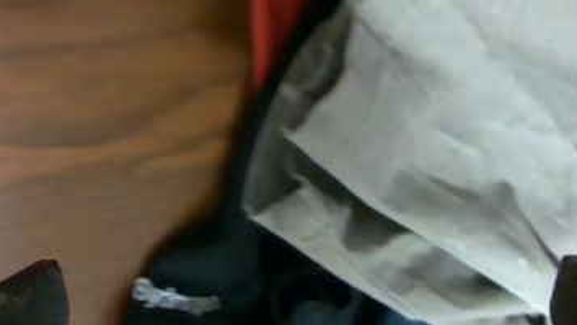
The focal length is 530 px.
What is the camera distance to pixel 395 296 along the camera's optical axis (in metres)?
0.21

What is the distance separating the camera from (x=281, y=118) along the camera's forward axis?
19.1 centimetres

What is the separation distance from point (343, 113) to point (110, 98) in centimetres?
9.4

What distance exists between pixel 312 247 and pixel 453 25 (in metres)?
0.10

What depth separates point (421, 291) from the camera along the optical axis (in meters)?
0.21

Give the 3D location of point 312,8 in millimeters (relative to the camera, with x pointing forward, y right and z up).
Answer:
(240, 11, 71)

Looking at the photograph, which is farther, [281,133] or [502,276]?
[502,276]

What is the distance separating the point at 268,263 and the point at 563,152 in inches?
5.98

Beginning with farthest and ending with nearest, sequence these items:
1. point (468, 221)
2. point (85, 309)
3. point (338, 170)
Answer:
point (85, 309), point (468, 221), point (338, 170)

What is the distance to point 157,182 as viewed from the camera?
23.5 centimetres

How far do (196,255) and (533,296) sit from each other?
0.494 ft

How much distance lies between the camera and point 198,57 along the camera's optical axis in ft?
0.75

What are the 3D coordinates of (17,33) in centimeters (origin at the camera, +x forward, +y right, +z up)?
(18.4, -9.5, 4.5)

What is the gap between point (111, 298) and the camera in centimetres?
24.0

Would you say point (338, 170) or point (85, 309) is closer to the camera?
point (338, 170)

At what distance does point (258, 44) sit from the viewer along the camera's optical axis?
23.9cm

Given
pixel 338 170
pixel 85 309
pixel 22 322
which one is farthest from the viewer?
pixel 85 309

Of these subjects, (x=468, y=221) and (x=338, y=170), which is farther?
(x=468, y=221)

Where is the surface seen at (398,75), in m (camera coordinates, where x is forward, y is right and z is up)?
(0.191, 0.041, 0.032)

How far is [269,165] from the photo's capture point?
0.19 metres

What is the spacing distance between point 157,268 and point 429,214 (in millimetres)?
124

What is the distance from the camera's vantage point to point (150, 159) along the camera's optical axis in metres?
0.23
